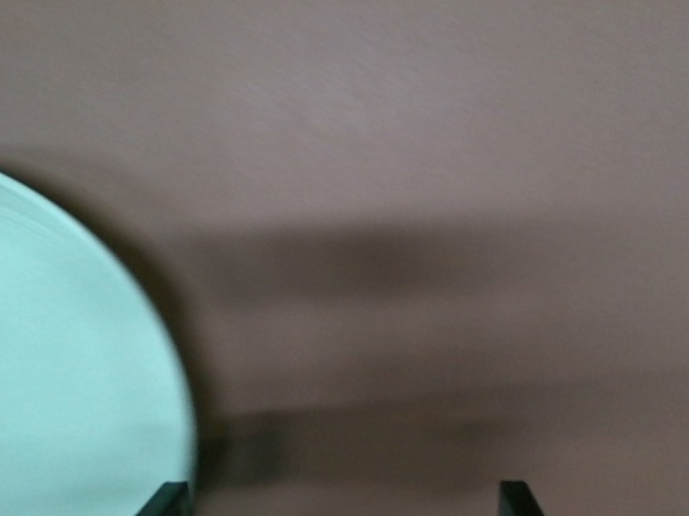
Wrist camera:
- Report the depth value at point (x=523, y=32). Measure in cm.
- The depth is 20 cm.
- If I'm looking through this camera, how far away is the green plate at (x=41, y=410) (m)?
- Roughly 0.22 m from the viewpoint.
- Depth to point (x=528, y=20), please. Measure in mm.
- It's 197 mm away.
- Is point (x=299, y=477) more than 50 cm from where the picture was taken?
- No.
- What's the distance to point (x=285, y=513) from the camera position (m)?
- That's 0.23 m.
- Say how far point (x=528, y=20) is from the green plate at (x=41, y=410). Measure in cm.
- 24 cm or so.
